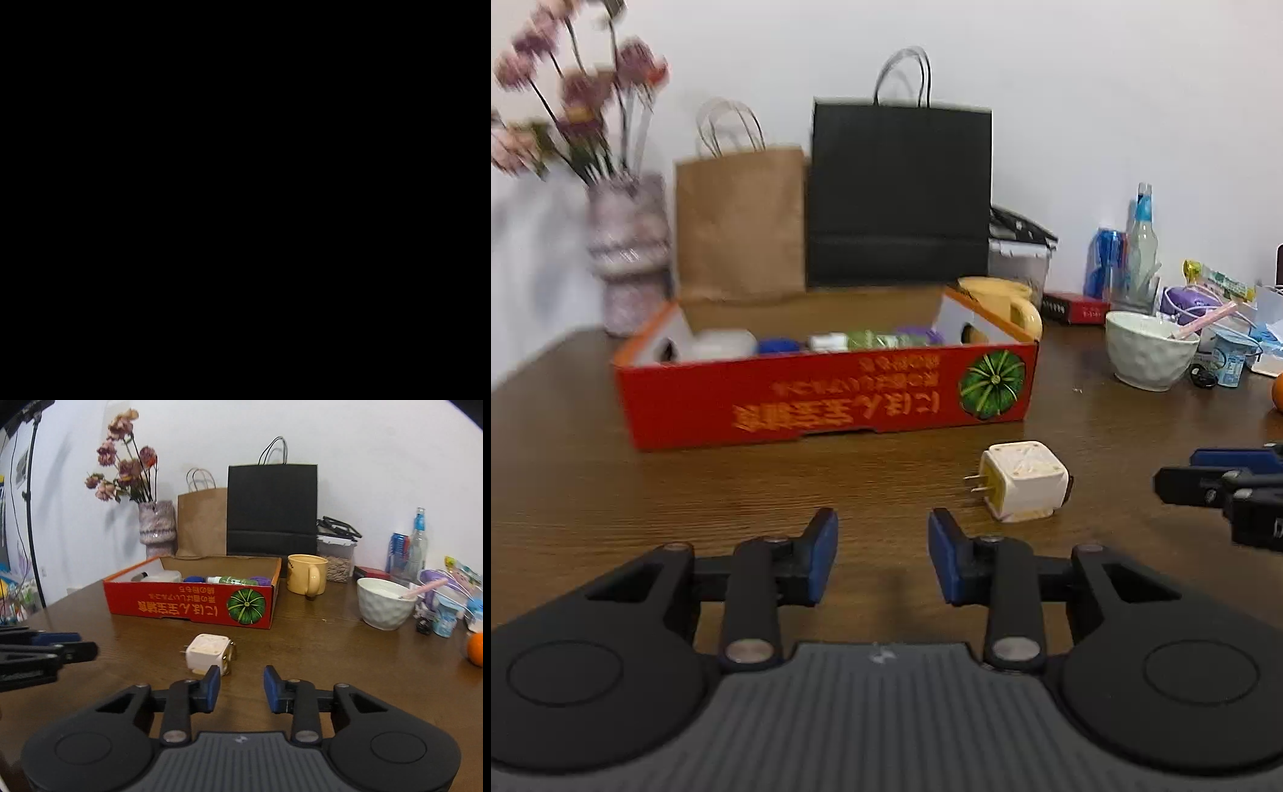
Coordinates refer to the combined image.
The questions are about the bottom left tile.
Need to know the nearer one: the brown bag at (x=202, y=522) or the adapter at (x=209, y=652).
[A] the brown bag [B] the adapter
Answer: B
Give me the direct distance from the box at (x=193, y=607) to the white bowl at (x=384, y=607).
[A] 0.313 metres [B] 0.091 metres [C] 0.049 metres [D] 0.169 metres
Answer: A
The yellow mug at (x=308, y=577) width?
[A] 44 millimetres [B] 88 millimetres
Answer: B
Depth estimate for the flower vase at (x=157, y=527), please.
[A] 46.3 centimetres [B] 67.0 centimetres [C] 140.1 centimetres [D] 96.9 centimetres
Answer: B
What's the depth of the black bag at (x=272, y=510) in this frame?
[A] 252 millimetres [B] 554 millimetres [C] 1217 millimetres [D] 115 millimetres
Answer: B
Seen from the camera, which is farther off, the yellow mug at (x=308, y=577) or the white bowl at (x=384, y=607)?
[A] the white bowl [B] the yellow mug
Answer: B
